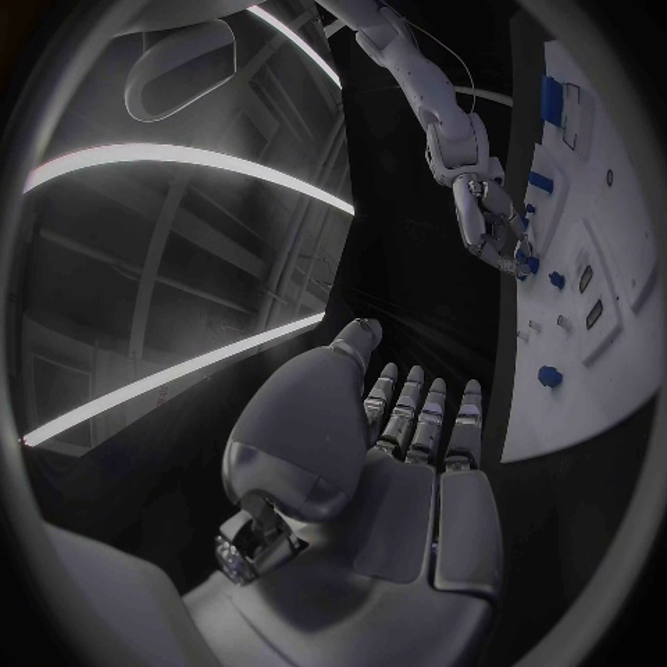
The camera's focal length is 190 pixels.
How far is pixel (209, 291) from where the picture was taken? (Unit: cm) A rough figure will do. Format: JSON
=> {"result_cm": 188}
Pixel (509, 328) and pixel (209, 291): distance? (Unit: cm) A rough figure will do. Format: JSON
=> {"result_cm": 243}
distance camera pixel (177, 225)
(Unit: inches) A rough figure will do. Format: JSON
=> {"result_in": 54}
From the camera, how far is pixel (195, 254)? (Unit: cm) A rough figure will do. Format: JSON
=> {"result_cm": 163}
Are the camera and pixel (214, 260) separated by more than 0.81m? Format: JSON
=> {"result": true}
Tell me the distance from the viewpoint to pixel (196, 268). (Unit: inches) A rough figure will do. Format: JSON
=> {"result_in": 66}
